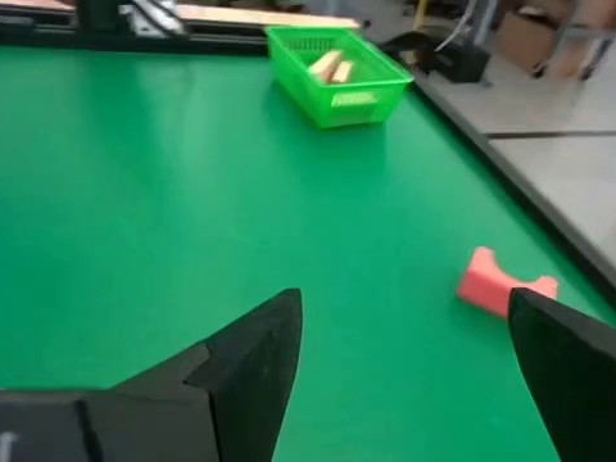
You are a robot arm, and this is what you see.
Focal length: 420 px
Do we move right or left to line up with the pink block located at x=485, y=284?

right

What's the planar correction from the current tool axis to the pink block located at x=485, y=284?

right 3.0 inches, down 3.2 inches

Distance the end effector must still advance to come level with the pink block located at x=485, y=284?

6.6 inches

